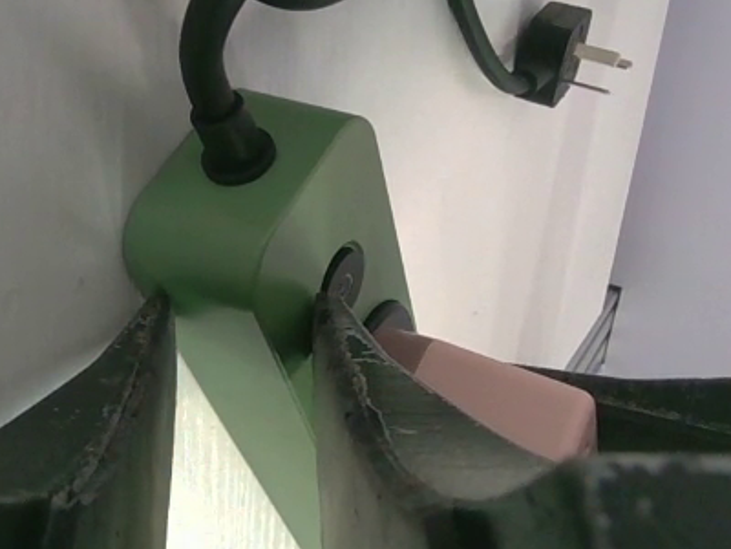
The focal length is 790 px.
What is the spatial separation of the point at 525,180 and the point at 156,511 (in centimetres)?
30.9

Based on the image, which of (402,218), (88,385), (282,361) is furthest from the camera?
(402,218)

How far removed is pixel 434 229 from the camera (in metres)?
0.284

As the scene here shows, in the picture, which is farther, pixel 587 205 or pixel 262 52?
pixel 587 205

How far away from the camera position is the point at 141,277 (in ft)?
0.456

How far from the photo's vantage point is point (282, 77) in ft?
0.553

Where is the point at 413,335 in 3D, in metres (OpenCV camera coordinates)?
(0.009, 0.012, 0.169)

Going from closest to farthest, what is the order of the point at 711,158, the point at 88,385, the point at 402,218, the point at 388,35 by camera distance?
1. the point at 88,385
2. the point at 388,35
3. the point at 402,218
4. the point at 711,158

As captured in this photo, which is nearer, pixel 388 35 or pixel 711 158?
pixel 388 35

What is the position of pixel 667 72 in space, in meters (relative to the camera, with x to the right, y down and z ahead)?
(0.254, -0.173, 0.697)

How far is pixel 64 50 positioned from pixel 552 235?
15.44 inches

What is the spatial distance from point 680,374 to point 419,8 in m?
0.655

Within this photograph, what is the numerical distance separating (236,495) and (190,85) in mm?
120

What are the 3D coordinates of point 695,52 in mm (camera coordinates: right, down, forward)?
(271, -186, 683)

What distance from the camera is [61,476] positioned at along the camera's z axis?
0.066m

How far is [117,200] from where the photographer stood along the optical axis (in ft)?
0.430

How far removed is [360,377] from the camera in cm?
10.1

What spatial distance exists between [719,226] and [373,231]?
64.2 centimetres

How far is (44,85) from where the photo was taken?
0.110 metres

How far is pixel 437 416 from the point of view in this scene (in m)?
0.091

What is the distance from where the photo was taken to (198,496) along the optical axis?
0.185 m

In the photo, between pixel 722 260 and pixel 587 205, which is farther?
pixel 722 260

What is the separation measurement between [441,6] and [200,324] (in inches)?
5.54
